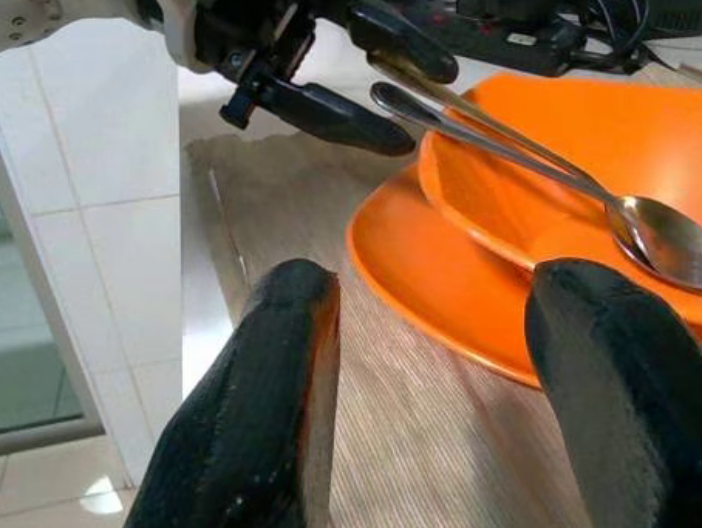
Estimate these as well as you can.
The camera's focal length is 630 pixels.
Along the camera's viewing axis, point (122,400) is 101.0 centimeters out.
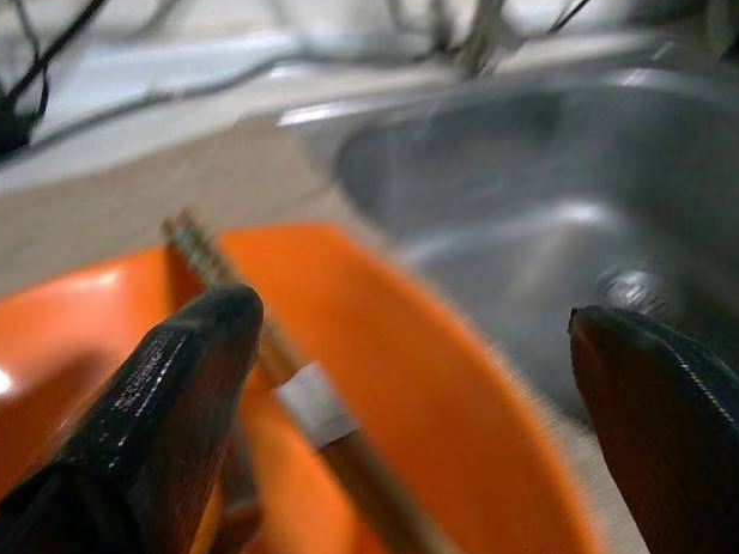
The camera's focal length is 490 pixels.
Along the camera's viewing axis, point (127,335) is 18.6 centimeters out.
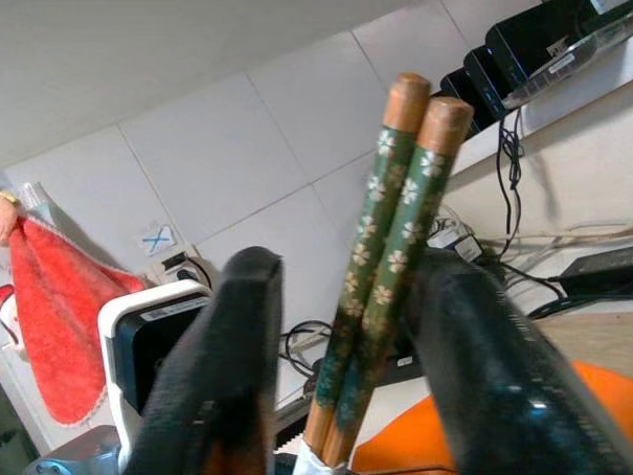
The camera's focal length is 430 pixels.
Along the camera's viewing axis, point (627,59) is 42.1 centimeters out.
